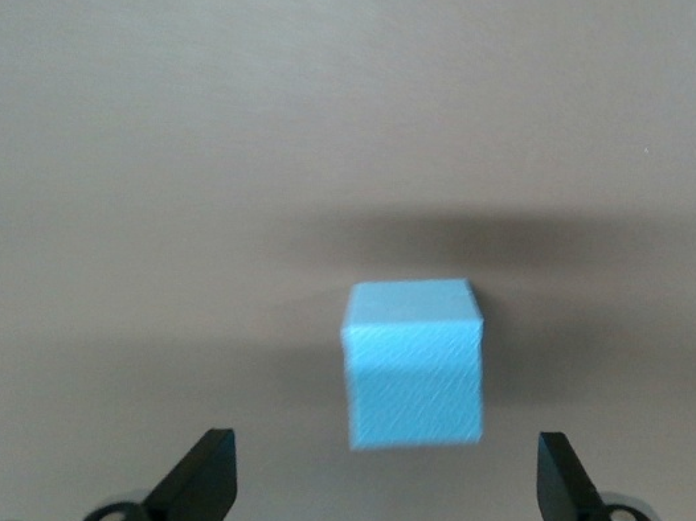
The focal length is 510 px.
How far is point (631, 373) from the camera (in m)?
0.314
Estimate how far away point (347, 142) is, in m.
0.273
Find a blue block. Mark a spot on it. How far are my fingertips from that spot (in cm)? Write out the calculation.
Where the fingertips would meet: pixel (388, 441), depth ~ 16.4 cm
Blue block: pixel (409, 333), depth ~ 21.6 cm
Ahead = object depth - fingertip depth = 21.6 - 16.4 = 5.2 cm
Right of the fingertips ~ 0.6 cm
Down from the fingertips ~ -2.6 cm
Straight-line distance = sqrt(ahead**2 + right**2 + down**2) = sqrt(5.2**2 + 0.6**2 + (-2.6)**2) = 5.8 cm
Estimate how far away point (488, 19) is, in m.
0.259
